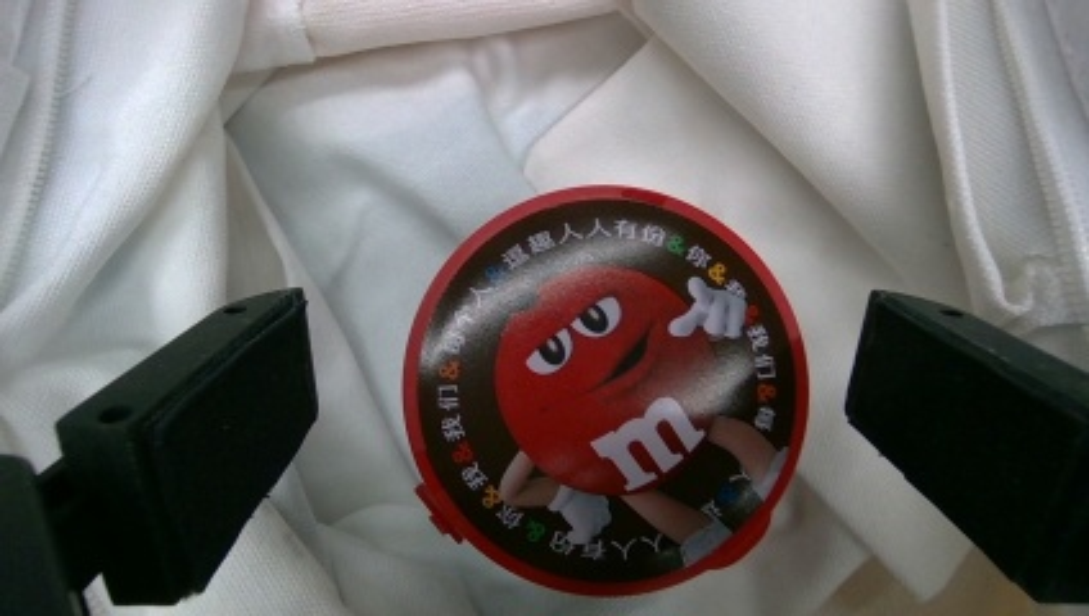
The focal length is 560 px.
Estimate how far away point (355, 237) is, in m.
0.17
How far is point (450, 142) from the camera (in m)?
0.17
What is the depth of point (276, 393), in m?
0.08
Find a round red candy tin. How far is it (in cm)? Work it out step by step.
Pixel: (607, 386)
Edges: (404, 391), (805, 391)
Size in the image = 805 - 404 = 401 px
Actual size: about 6.3 cm
Depth = focal length * actual size / size in the image = 560 * 6.3 / 401 = 8.8 cm
